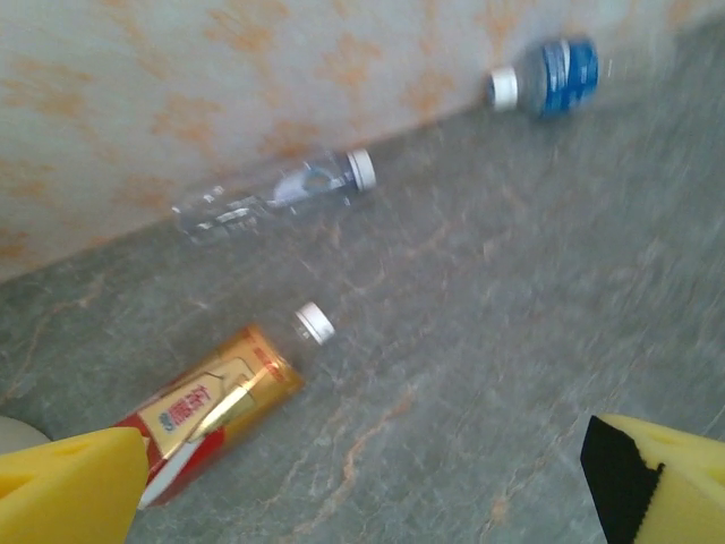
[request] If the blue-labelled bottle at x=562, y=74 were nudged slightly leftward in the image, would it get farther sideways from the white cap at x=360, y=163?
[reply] no
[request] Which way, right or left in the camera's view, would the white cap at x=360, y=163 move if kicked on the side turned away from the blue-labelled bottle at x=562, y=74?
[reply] right
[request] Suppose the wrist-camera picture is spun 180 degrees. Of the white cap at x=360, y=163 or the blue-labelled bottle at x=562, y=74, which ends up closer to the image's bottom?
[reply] the blue-labelled bottle
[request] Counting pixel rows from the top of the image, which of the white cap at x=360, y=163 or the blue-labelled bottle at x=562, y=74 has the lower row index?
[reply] the blue-labelled bottle
